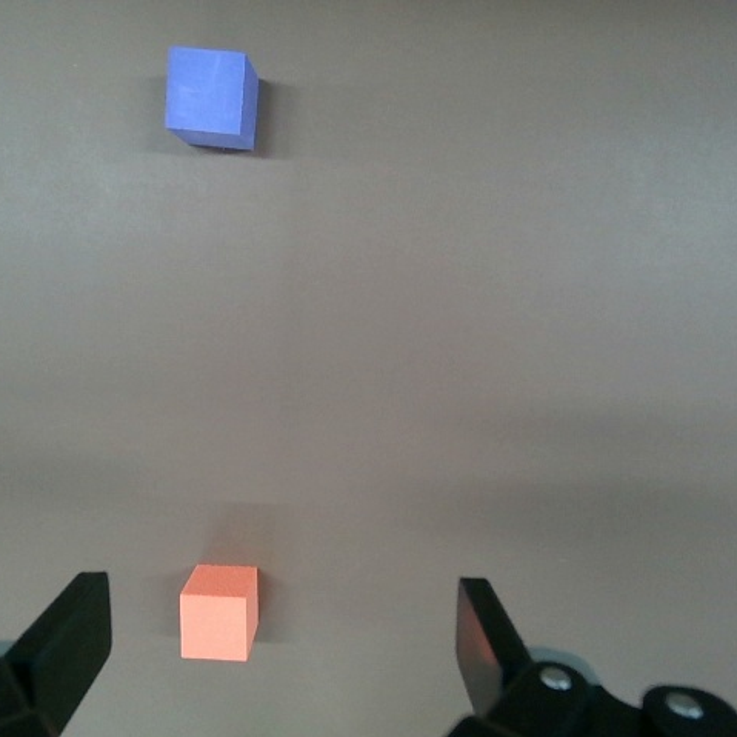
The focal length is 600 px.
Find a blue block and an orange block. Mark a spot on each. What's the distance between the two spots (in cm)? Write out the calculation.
Blue block: at (213, 85), depth ~ 44.9 cm
Orange block: at (220, 606), depth ~ 53.1 cm
Difference in the image plane ~ 42.8 cm
Depth difference = 53.1 - 44.9 = 8.2 cm
Total distance = sqrt(difference in the image plane**2 + depth difference**2) = sqrt(42.8**2 + 8.2**2) = 43.6 cm
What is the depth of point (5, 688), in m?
0.104
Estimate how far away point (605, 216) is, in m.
0.515
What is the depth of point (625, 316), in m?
0.528
